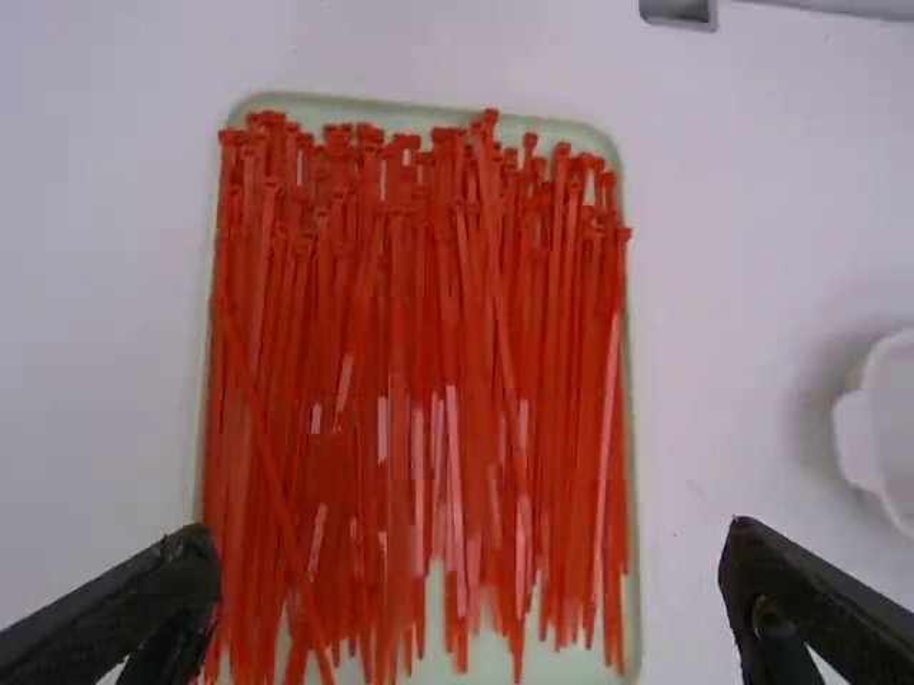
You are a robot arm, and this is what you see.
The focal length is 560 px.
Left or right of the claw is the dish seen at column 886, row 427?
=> Measured against the claw, the dish seen at column 886, row 427 lies right.
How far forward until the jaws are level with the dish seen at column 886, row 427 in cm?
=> Along where the gripper points, the separation between its tips and the dish seen at column 886, row 427 is 26.2 centimetres.
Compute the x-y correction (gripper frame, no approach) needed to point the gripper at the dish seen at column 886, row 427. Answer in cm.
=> To line the gripper up with the dish seen at column 886, row 427 in its own frame, it should move 30.0 centimetres to the right and 15.4 centimetres down.
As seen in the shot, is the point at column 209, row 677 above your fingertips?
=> No.
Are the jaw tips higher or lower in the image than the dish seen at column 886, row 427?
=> The jaw tips are lower in the image.
